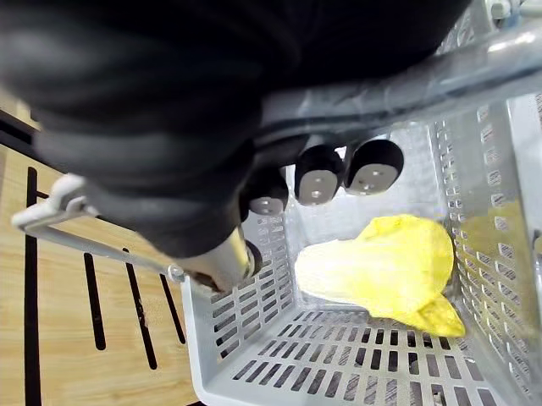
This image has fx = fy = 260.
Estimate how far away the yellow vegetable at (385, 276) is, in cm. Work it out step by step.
Actual size ≈ 12.2 cm
Edge pixels: (374, 317), (404, 215)
Size in the image = √((404 - 374)² + (317 - 215)²) = 106 px
Distance from the camera = focal length × actual size / size in the image = 260 × 12.2 / 106 = 29.9 cm
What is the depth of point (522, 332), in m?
0.138
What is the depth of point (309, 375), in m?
0.242
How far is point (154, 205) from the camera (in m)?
0.062
